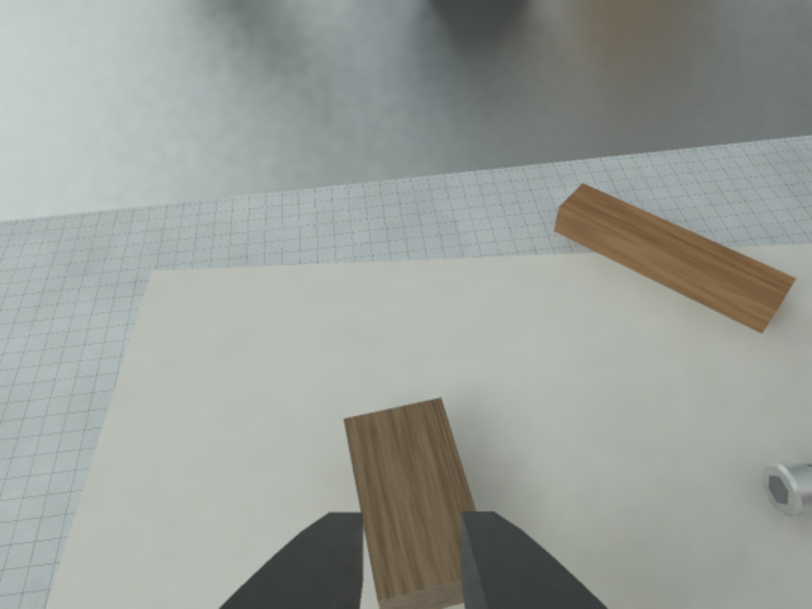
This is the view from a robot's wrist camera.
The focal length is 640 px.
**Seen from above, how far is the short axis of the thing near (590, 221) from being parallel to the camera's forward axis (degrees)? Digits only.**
40

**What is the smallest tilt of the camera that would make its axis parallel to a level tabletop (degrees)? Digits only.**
50

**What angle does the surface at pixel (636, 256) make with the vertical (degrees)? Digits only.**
0

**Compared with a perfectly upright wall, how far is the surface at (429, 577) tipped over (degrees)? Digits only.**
90

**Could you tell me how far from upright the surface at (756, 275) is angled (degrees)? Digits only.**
90

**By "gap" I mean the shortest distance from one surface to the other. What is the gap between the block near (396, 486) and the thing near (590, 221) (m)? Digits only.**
0.121

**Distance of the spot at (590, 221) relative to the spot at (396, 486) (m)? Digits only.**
0.158

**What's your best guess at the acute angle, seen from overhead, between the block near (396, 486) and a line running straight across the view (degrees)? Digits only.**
77

